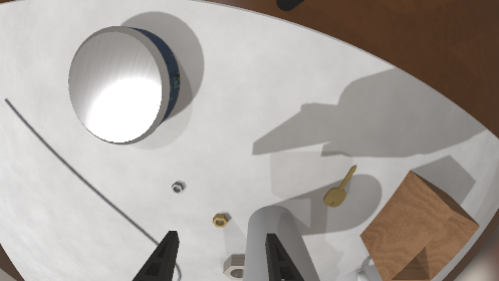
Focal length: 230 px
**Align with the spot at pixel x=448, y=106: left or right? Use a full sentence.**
The side of the gripper that the spot at pixel x=448, y=106 is on is the right.

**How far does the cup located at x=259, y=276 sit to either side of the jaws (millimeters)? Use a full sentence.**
To be in line with the cup located at x=259, y=276, the fingertips should slide 24 mm right.

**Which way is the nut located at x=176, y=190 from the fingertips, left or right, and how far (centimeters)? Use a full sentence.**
The lateral shift required before the jaws line up with the nut located at x=176, y=190 is 4.7 cm left.

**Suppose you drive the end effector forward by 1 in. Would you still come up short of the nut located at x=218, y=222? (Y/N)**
Y

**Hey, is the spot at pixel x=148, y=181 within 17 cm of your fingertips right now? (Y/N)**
Y

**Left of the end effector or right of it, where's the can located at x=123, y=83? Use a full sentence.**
To grasp the can located at x=123, y=83, the jaws have to slide left.

